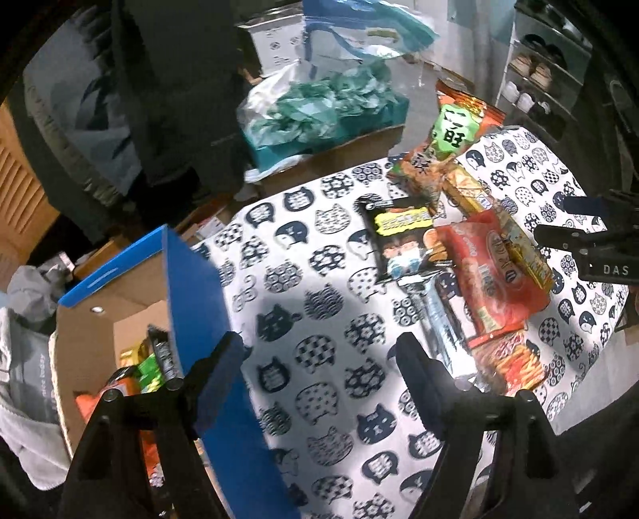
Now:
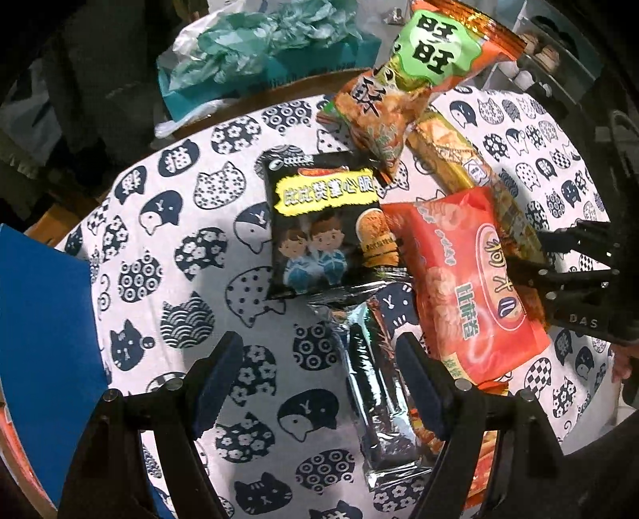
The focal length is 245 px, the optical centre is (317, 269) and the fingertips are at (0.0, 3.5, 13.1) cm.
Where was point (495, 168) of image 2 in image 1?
[498, 196]
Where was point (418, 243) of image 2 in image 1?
[455, 246]
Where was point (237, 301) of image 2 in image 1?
[356, 288]
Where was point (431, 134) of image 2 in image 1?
[455, 180]
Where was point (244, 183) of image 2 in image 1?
[349, 217]
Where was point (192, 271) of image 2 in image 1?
[323, 271]
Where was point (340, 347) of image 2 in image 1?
[421, 310]
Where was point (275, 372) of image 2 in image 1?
[384, 328]
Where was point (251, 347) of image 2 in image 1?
[368, 315]
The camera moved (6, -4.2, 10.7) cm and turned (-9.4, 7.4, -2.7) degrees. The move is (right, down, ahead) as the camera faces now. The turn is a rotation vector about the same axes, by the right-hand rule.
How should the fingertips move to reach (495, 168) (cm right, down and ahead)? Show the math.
In image 1: (498, 196)
Lens distortion: too large to triangulate
Estimated depth: about 18.9 cm
Right of the camera: about 18.4 cm
Down from the camera: about -10.4 cm
From the fingertips = (right, down, depth) - fingertips = (18.4, -10.4, 18.9) - (0.0, 3.5, 13.1) = (18.4, -13.9, 5.8) cm
Between the fingers? no
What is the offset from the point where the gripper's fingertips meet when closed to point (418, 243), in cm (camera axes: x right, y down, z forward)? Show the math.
In image 1: (455, 246)
Lens distortion: significant, but it mostly cancels in the depth
Corrected for the turn = (455, 246) rotated by (9.4, -7.4, 2.7) degrees = (421, 213)
Disparity in y = 213 - 243 = -30 px
Pixels from centre = 213 - 269 = -56 px
Depth = (focal length * move down - pixels from centre * move ahead) / disparity = (245 * (-4.2) - (-56) * 10.7) / (-30) = (-1029 - (-599.2)) / (-30) = -429.8 / (-30) = 14.3 cm
Right of the camera: about 6.3 cm
Down from the camera: about -1.6 cm
From the fingertips = (right, down, depth) - fingertips = (6.3, -1.6, 14.3) - (0.0, 3.5, 13.1) = (6.3, -5.1, 1.2) cm
Between the fingers? no
